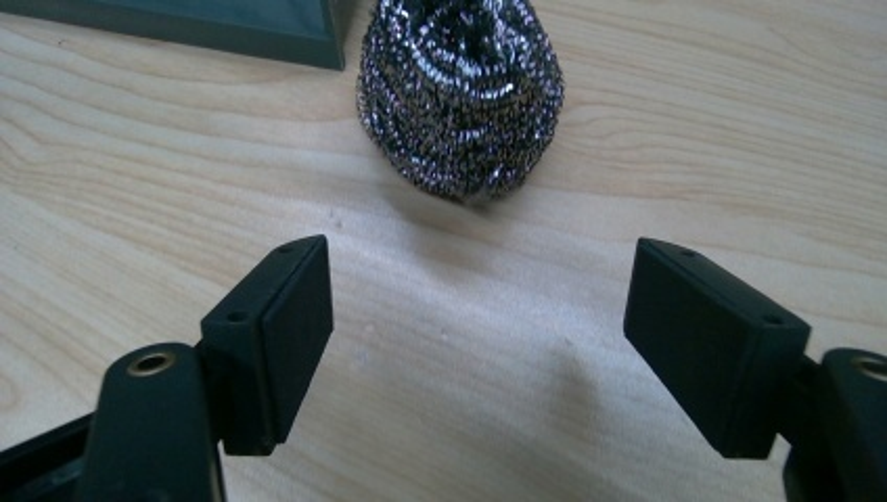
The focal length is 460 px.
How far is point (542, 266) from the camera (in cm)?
13.3
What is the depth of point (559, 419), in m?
0.115
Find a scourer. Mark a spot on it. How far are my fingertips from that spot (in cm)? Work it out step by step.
Where the fingertips would meet: pixel (478, 277), depth ≈ 11.2 cm
Scourer: pixel (461, 93), depth ≈ 10.8 cm
Forward = object depth − fingertip depth = 10.8 − 11.2 = -0.4 cm
Right of the fingertips ≈ -0.4 cm
Down from the fingertips ≈ -4.4 cm
Total distance = √(forward² + right² + down²) = √((-0.4)² + (-0.4)² + (-4.4)²) = 4.4 cm
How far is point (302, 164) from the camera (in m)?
0.149
